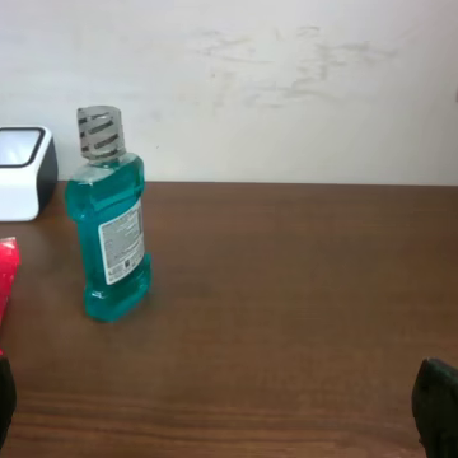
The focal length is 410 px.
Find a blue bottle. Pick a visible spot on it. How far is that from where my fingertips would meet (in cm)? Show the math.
Where the fingertips would meet: at (210, 379), depth ≈ 9.5 cm
Blue bottle: at (106, 185), depth ≈ 30.1 cm
Forward = object depth - fingertip depth = 30.1 - 9.5 = 20.6 cm
Right of the fingertips ≈ -7.6 cm
Down from the fingertips ≈ -6.6 cm
Straight-line distance = sqrt(forward^2 + right^2 + down^2) = sqrt(20.6^2 + (-7.6)^2 + (-6.6)^2) = 22.9 cm
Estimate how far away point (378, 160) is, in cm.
60.9
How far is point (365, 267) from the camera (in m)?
0.433
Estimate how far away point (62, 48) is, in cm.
54.7
